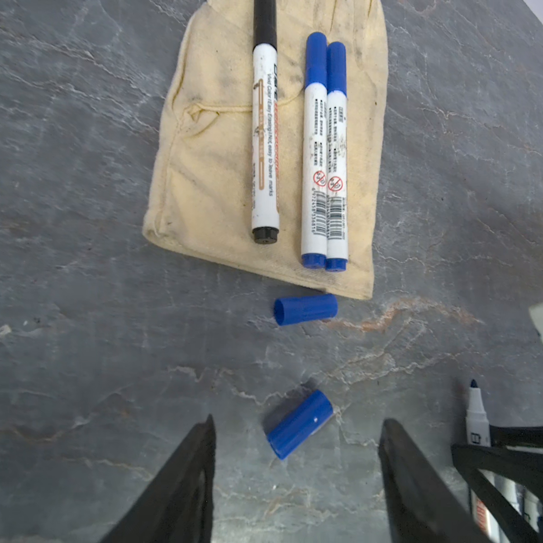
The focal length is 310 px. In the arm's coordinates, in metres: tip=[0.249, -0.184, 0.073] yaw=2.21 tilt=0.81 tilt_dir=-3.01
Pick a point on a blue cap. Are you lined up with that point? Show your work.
Blue cap: at (299, 424)
Spot straight below the gripper: (228, 406)
Gap right in the image ≈ 0.033 m
Gap up in the image ≈ -0.009 m
Image right, in the arm's axes = (cos(yaw), sin(yaw)) = (cos(2.21), sin(2.21)) = (-0.597, 0.803)
Image up, in the arm's axes = (-sin(yaw), cos(yaw)) = (-0.803, -0.597)
Move = gap right · image right + gap up · image up = 0.033 · (-0.597, 0.803) + (-0.009) · (-0.803, -0.597) = (-0.012, 0.032) m
Target = tip + move = (0.249, -0.184) + (-0.012, 0.032) = (0.237, -0.152) m
Distance to move = √((-0.012)² + 0.032²) = 0.034 m
Lined up (within 0.02 m)? 0.034 ≥ 0.02, so no
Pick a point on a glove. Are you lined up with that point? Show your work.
Glove: at (207, 197)
Spot straight below the gripper: (228, 406)
Gap right in the image ≈ -0.017 m
Gap up in the image ≈ 0.094 m
Image right, in the arm's axes = (cos(yaw), sin(yaw)) = (cos(2.21), sin(2.21)) = (-0.597, 0.803)
Image up, in the arm's axes = (-sin(yaw), cos(yaw)) = (-0.803, -0.597)
Move = gap right · image right + gap up · image up = -0.017 · (-0.597, 0.803) + 0.094 · (-0.803, -0.597) = (-0.065, -0.070) m
Target = tip + move = (0.249, -0.184) + (-0.065, -0.070) = (0.184, -0.254) m
Distance to move = √((-0.065)² + (-0.070)²) = 0.096 m
Lined up (within 0.02 m)? 0.096 ≥ 0.02, so no
